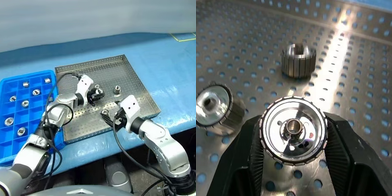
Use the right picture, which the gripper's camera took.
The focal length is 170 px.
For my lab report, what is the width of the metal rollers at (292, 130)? 3.6cm
